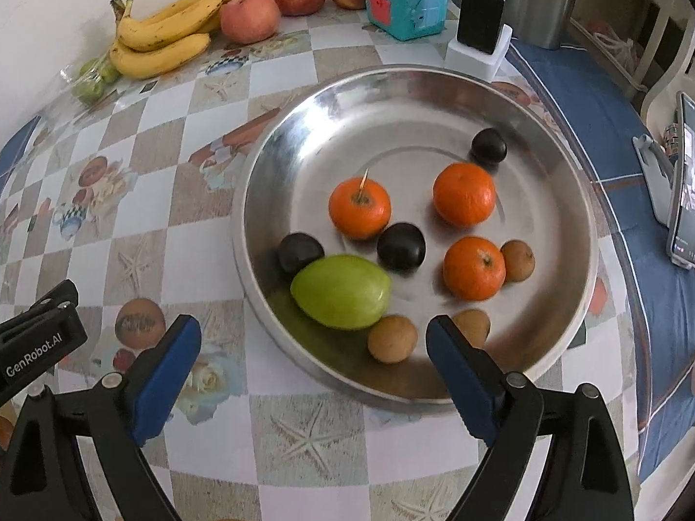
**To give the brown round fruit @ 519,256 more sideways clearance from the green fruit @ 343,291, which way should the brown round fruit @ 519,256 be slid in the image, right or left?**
right

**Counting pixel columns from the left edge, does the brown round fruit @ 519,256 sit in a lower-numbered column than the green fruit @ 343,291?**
no

